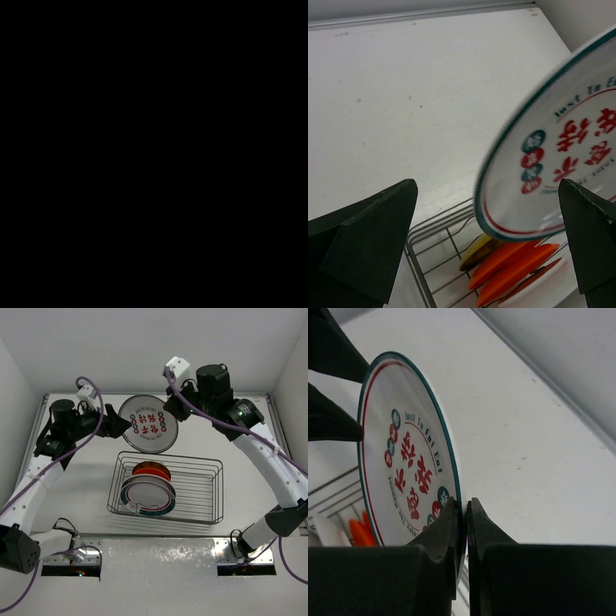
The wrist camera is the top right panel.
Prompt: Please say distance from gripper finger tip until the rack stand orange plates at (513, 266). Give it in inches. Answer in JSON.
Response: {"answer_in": 8.0}

